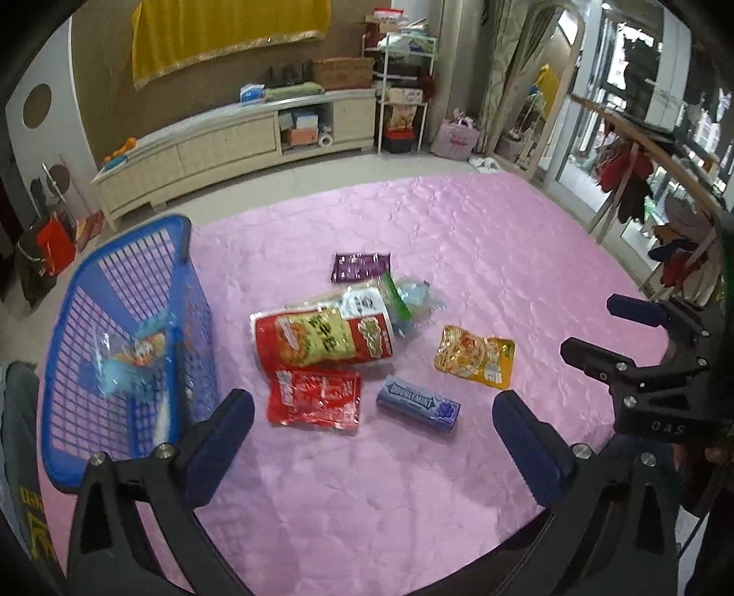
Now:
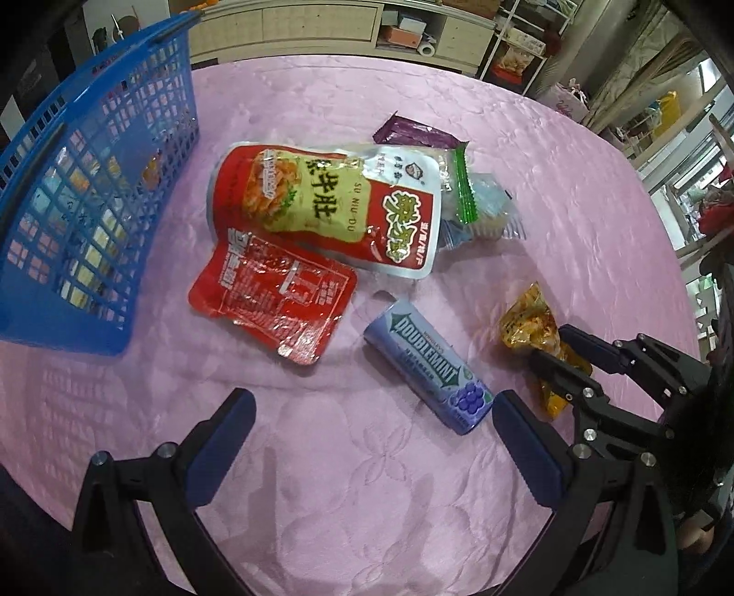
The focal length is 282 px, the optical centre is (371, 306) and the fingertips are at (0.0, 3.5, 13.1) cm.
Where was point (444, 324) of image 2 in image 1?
[415, 379]
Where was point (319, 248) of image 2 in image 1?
[333, 366]
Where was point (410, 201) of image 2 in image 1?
[372, 322]
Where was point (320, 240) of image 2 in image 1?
[333, 362]
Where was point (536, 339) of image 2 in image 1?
[464, 360]
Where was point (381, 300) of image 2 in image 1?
[377, 380]
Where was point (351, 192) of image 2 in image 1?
[340, 331]
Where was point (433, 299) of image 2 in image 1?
[404, 368]
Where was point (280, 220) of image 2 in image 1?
[308, 359]
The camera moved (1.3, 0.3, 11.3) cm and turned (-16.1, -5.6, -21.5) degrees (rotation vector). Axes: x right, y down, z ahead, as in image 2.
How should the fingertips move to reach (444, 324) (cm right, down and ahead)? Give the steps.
In image 1: (415, 379)
Lens distortion: small
Without the rotation = (415, 379) rotated by (16.1, 5.6, 21.5) degrees = (426, 316)
Shift in x = 426 - 444 = -18 px
Pixels from centre = 426 - 371 = 55 px
Depth = (focal length × move right - pixels from centre × move ahead) / shift = (282 × 1.3 - 55 × 11.3) / (-18) = (366.6 - 621.5) / (-18) = -254.9 / (-18) = 14.2 cm
Right of the camera = (x - centre x) × depth / focal length = (444 - 371) × 14.2 / 282 = 3.7 cm
Down from the camera = (y - centre y) × depth / focal length = (324 - 306) × 14.2 / 282 = 0.9 cm
Offset = (right, down, depth) - fingertips = (3.7, 0.9, 14.2) - (0.0, 3.5, 13.1) = (3.7, -2.6, 1.1) cm
Would the fingertips close on that exact spot? no
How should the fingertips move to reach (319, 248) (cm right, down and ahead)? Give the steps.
In image 1: (333, 366)
Lens distortion: small
Without the rotation = (333, 366) rotated by (16.1, 5.6, 21.5) degrees = (356, 275)
Shift in x = 356 - 319 = 37 px
Pixels from centre = 356 - 371 = -15 px
Depth = (focal length × move right - pixels from centre × move ahead) / shift = (282 × 1.3 - (-15) × 11.3) / 37 = (366.6 - (-169.5)) / 37 = 536.1 / 37 = 14.5 cm
Right of the camera = (x - centre x) × depth / focal length = (319 - 371) × 14.5 / 282 = -2.7 cm
Down from the camera = (y - centre y) × depth / focal length = (248 - 306) × 14.5 / 282 = -3.0 cm
Offset = (right, down, depth) - fingertips = (-2.7, -3.0, 14.5) - (0.0, 3.5, 13.1) = (-2.7, -6.5, 1.4) cm
Would the fingertips close on that exact spot? no
